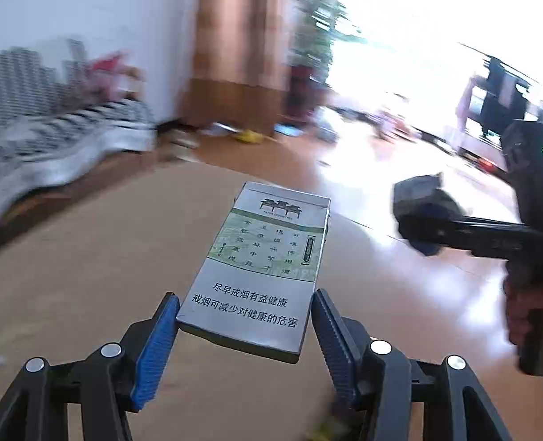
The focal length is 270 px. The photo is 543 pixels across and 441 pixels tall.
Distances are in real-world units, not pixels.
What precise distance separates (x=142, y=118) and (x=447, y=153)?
3221mm

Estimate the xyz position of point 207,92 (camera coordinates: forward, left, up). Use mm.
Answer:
(2049, 509, 1067)

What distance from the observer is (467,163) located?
2638 mm

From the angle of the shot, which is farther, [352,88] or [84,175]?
[352,88]

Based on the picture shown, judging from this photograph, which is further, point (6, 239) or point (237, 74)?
point (237, 74)

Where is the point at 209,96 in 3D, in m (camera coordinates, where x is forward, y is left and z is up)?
(2.069, 0.490, 1.032)

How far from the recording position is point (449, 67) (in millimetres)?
2229

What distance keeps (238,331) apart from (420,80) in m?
3.355

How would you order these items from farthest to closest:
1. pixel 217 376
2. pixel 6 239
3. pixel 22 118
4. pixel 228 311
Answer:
pixel 22 118 > pixel 6 239 > pixel 217 376 > pixel 228 311

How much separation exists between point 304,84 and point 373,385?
2649mm

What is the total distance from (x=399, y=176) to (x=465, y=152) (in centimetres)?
161.4

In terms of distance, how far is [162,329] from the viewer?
86 millimetres

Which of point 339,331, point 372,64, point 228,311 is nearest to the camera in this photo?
point 339,331

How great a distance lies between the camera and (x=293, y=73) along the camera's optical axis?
2260 mm

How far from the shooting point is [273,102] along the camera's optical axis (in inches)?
76.32

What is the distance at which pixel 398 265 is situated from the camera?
0.418 m

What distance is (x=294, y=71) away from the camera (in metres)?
2.254

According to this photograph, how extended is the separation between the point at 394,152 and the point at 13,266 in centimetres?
270.5

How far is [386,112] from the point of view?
8.802 ft

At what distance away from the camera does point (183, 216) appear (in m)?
0.460

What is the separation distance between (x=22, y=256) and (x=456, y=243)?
581 millimetres

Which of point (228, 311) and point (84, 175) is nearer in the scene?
point (228, 311)

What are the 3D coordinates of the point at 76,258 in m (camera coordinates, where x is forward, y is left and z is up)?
(0.344, 0.301, -0.059)
